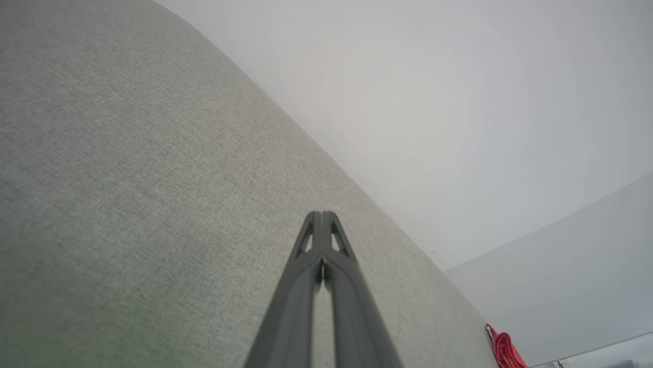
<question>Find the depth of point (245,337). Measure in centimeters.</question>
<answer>15.7 centimetres</answer>
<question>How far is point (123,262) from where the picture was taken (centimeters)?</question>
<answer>13.4 centimetres</answer>
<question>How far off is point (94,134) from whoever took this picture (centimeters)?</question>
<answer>15.6 centimetres</answer>
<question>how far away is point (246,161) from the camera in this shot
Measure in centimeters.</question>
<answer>24.2 centimetres</answer>
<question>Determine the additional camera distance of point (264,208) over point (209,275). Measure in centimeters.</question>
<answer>6.2 centimetres</answer>
